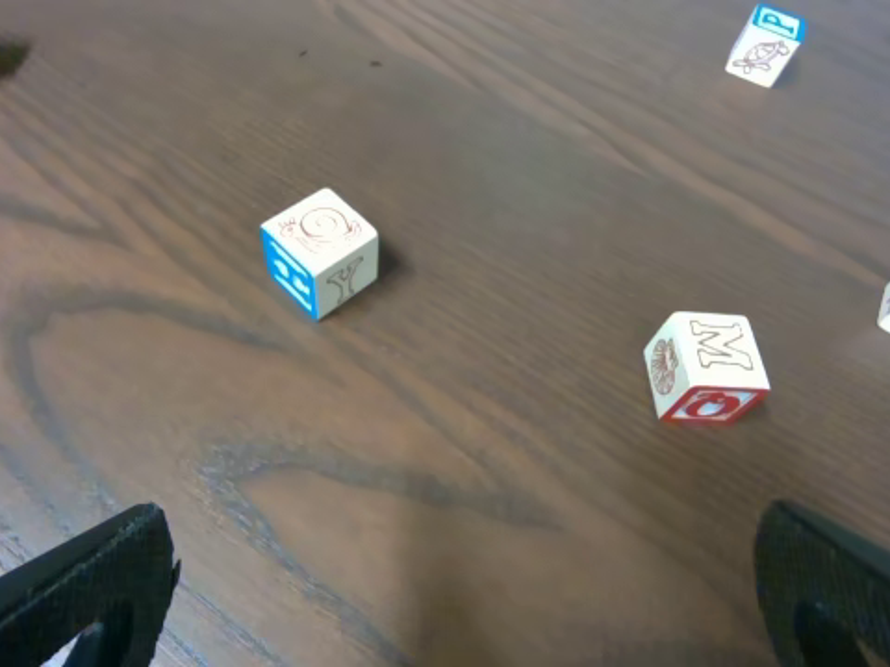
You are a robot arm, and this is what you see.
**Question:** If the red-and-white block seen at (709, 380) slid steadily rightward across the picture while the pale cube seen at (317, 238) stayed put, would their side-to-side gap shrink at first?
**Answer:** no

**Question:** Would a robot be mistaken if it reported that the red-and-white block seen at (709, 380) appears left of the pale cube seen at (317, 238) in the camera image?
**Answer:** yes

